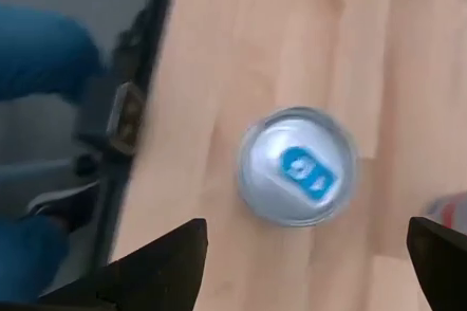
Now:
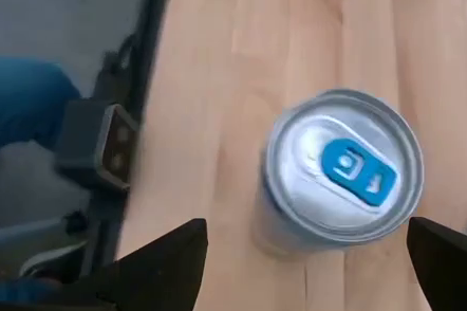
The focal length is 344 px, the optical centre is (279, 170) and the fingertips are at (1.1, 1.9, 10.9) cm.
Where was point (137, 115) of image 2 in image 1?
[145, 88]
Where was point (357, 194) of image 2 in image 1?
[304, 190]
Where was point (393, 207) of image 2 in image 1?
[330, 202]
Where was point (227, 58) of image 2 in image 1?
[229, 43]
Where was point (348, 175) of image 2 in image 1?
[300, 175]
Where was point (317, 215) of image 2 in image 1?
[273, 204]
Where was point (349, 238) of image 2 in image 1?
[295, 222]
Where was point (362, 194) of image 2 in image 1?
[308, 190]
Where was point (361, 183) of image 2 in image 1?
[309, 182]
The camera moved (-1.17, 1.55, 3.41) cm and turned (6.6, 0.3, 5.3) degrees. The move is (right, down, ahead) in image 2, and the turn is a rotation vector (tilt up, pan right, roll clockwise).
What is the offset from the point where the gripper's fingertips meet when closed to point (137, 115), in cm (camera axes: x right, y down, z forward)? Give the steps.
Match in image 1: (145, 88)
Lens distortion: small
Without the rotation = (145, 88) rotated by (-6.6, -0.3, -5.3) degrees = (140, 141)
Parallax in y = 141 - 115 = 26 px
Pixels from centre = 141 - 170 = -29 px
Depth = (focal length × move down - pixels from centre × move ahead) / parallax = (344 × 1.55 - (-29) × 3.41) / 26 = (533.2 - (-98.89)) / 26 = 632.09 / 26 = 24.3 cm
Right of the camera = (x - centre x) × depth / focal length = (137 - 279) × 24.3 / 344 = -10.0 cm
Down from the camera = (y - centre y) × depth / focal length = (115 - 170) × 24.3 / 344 = -3.9 cm
Offset = (right, down, depth) - fingertips = (-10.0, -3.9, 24.3) - (1.1, 1.9, 10.9) = (-11.1, -5.8, 13.4) cm
Is that point where the fingertips would close? no
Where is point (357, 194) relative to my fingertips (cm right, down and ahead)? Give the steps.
Match in image 1: (304, 190)
Lens distortion: small
Without the rotation = (304, 190) rotated by (-6.6, -0.3, -5.3) degrees = (306, 228)
Parallax in x = 306 - 357 = -51 px
Pixels from centre = 306 - 279 = 27 px
Depth = (focal length × move right - pixels from centre × move ahead) / parallax = (344 × (-1.17) - 27 × 3.41) / (-51) = (-402.48 - 92.07) / (-51) = -494.55 / (-51) = 9.7 cm
Right of the camera = (x - centre x) × depth / focal length = (357 - 279) × 9.7 / 344 = 2.2 cm
Down from the camera = (y - centre y) × depth / focal length = (194 - 170) × 9.7 / 344 = 0.7 cm
Offset = (right, down, depth) - fingertips = (2.2, 0.7, 9.7) - (1.1, 1.9, 10.9) = (1.1, -1.2, -1.2) cm
Is that point where the fingertips would close? maybe
